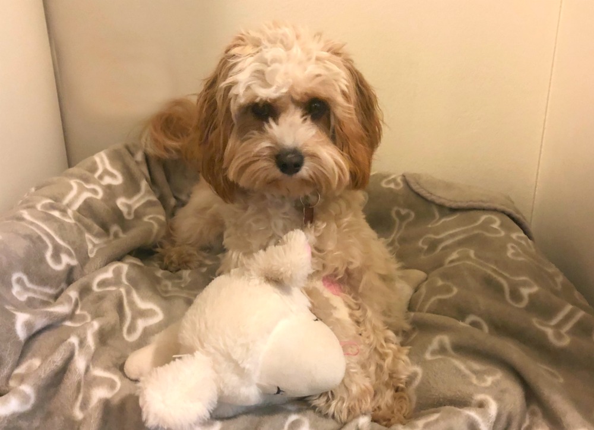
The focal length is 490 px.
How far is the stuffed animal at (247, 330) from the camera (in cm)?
36.3
